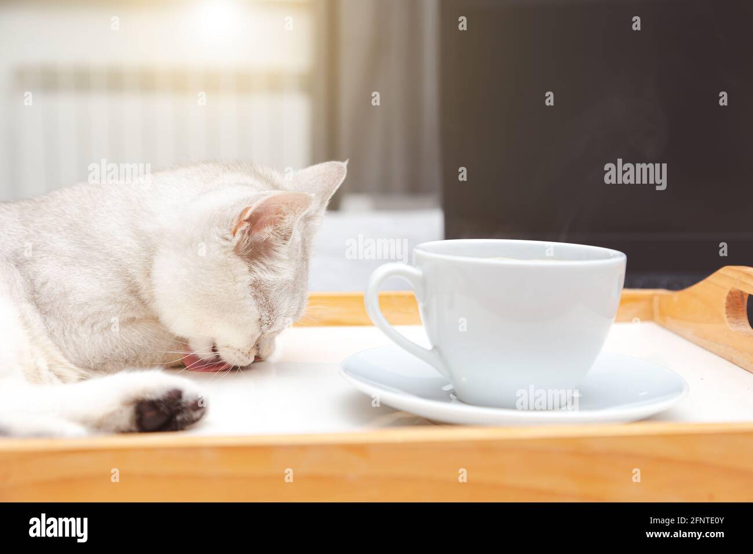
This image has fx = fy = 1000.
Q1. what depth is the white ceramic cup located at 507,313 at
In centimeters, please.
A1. about 43.1cm

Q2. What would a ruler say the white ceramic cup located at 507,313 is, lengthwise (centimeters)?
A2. about 10.9cm

